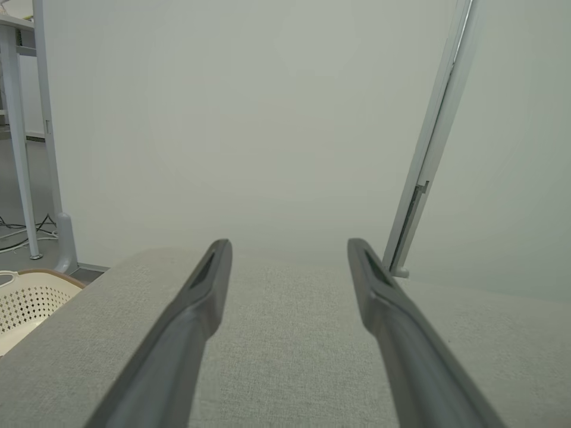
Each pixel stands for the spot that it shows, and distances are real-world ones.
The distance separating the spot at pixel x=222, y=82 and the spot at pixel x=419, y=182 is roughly 22.8 in.
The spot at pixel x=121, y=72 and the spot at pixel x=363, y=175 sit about 26.8 in from each other.
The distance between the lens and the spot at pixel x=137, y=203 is 34.6 in.
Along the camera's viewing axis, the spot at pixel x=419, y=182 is 30.9 in out.
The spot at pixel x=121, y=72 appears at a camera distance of 29.9 in.
